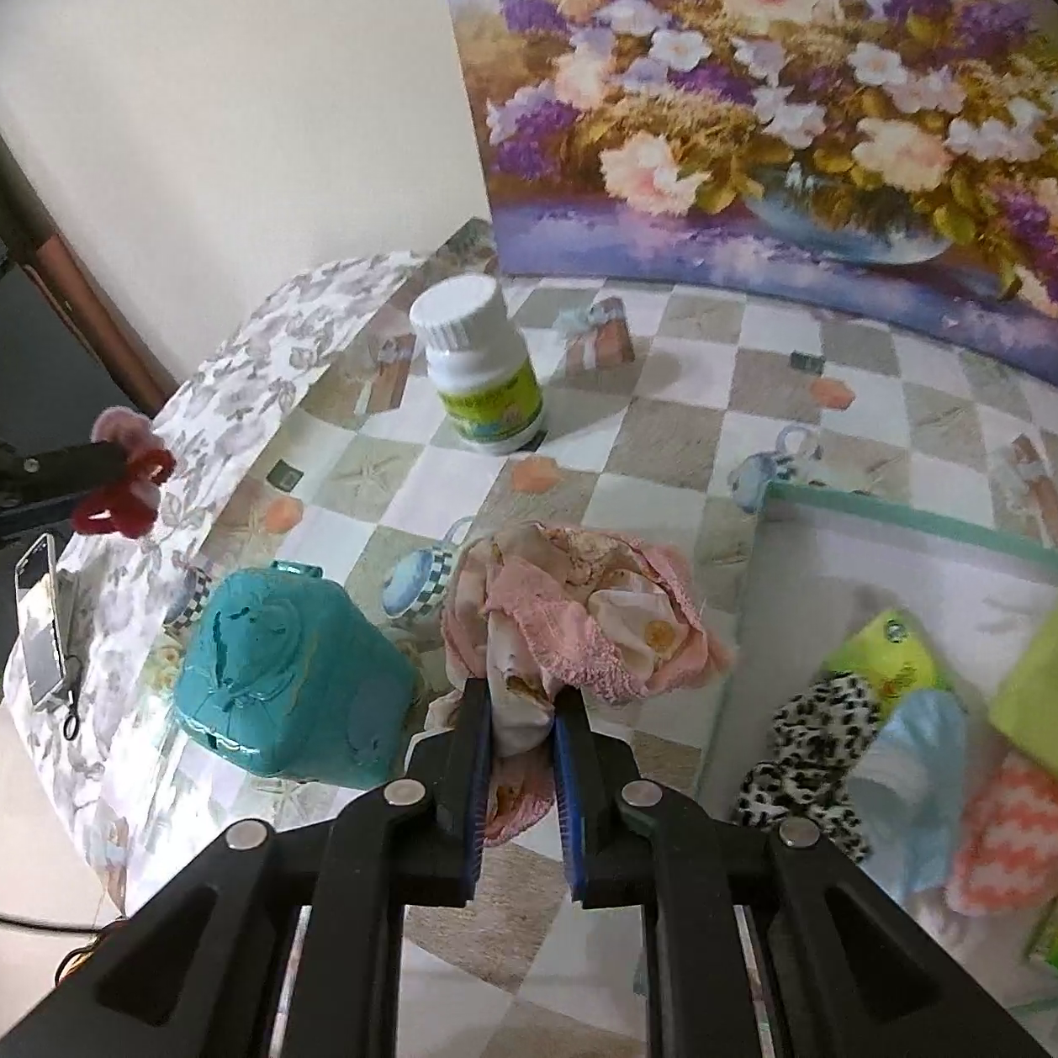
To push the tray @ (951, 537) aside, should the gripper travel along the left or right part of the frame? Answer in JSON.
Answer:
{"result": "right"}
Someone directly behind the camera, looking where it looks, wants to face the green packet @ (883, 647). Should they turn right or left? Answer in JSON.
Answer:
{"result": "right"}
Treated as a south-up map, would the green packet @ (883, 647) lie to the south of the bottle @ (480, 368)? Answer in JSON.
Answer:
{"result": "no"}
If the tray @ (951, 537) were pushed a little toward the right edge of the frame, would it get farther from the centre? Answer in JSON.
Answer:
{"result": "yes"}
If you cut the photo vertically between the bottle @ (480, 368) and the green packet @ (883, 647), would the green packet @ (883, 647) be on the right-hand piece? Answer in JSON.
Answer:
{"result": "yes"}
